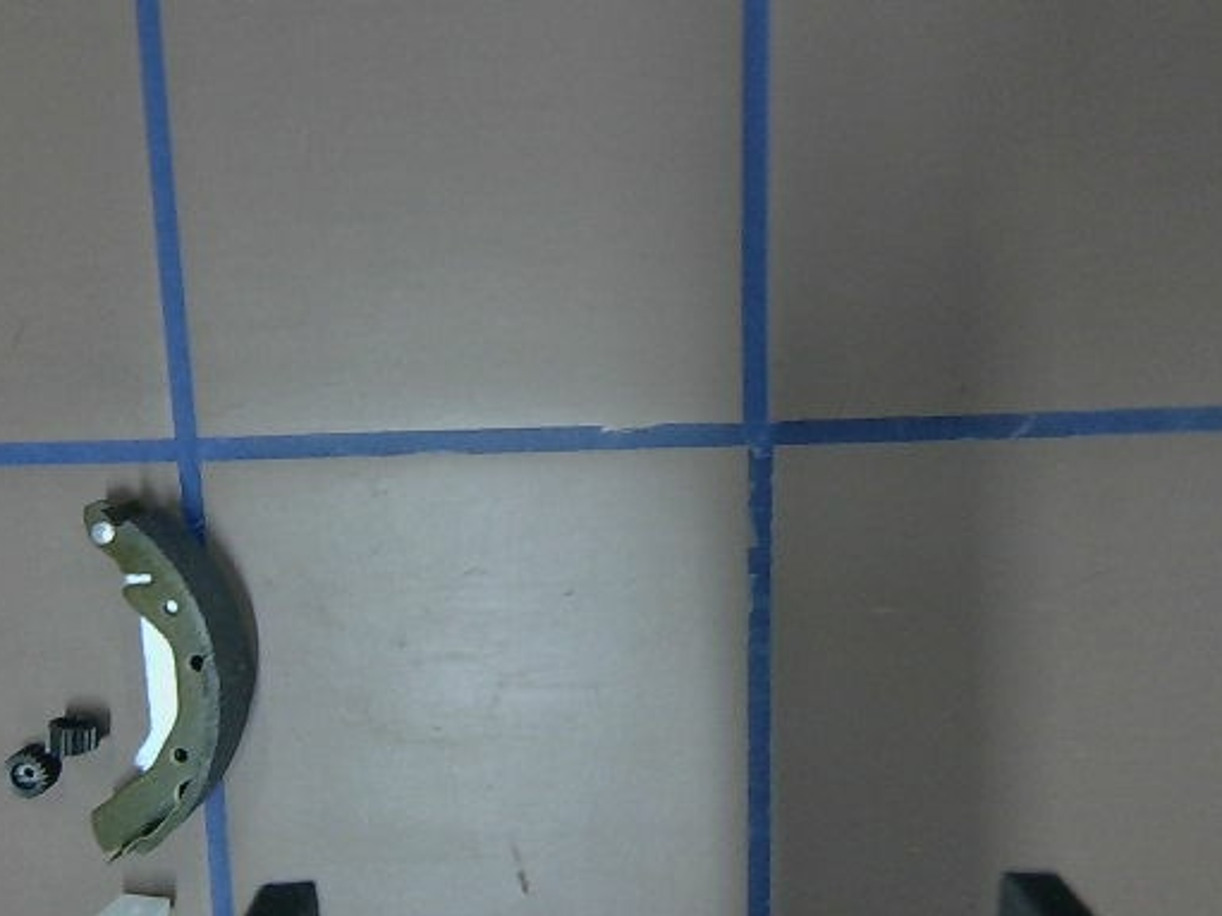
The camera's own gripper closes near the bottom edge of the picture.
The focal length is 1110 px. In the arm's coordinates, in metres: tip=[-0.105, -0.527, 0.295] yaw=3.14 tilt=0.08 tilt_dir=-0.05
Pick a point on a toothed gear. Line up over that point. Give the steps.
Toothed gear: pixel (29, 766)
Spot straight below the gripper: (663, 558)
Offset right in the picture ≈ -0.283 m
Offset up in the picture ≈ -0.091 m
Picture right, in the arm's axes = (cos(yaw), sin(yaw)) = (cos(3.14), sin(3.14)) = (-1.000, 0.002)
Picture up, in the arm's axes = (-sin(yaw), cos(yaw)) = (-0.002, -1.000)
Move = offset right · picture right + offset up · picture up = -0.283 · (-1.000, 0.002) + (-0.091) · (-0.002, -1.000) = (0.283, 0.090) m
Goal = tip + move = (-0.105, -0.527) + (0.283, 0.090) = (0.178, -0.437) m
Length of the move = √(0.283² + 0.090²) = 0.297 m
Already lined up (within 0.02 m)? 0.297 ≥ 0.02, so no
